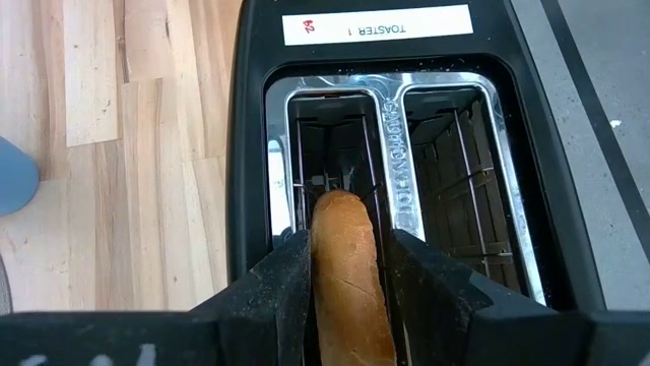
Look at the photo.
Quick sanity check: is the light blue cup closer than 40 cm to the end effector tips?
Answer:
Yes
